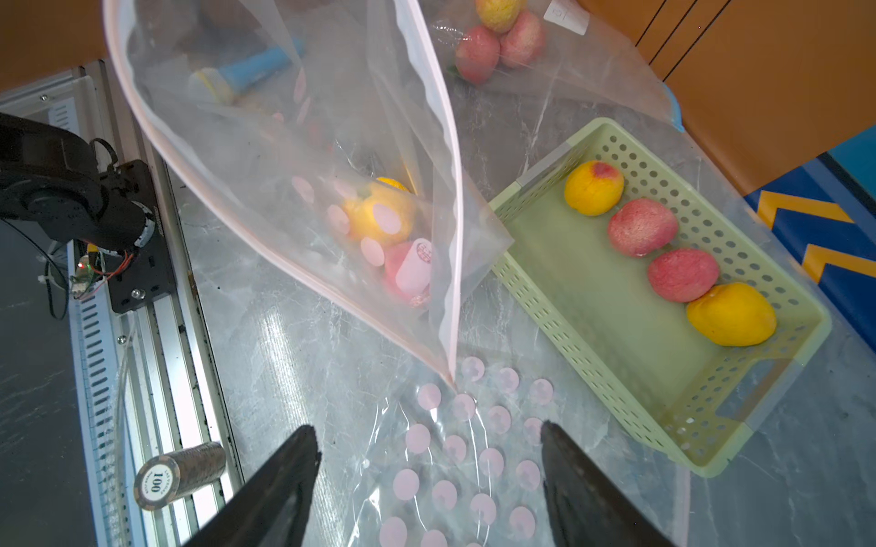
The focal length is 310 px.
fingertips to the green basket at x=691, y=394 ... 15.2 inches
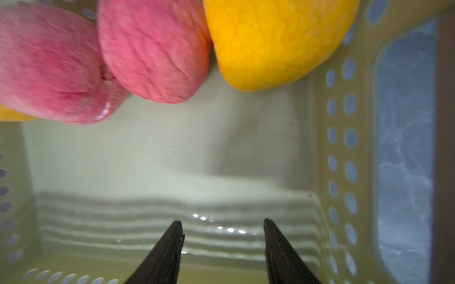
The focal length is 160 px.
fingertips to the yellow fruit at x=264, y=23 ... 3.9 inches
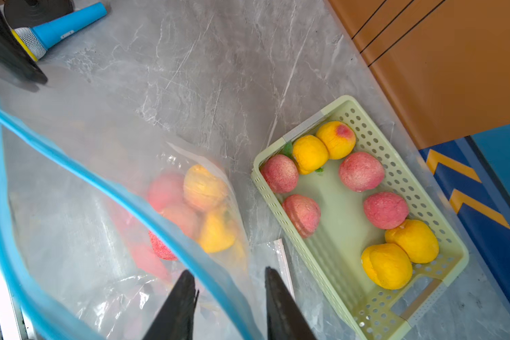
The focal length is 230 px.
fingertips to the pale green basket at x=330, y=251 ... 14.4 inches
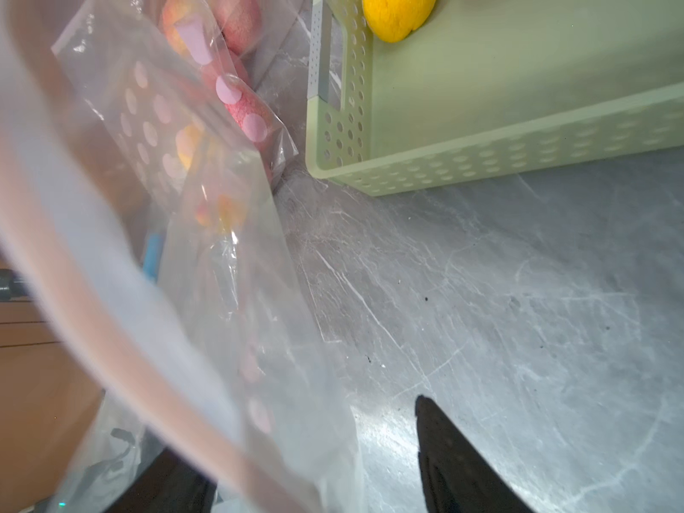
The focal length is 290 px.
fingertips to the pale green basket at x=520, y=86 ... 9.8 inches
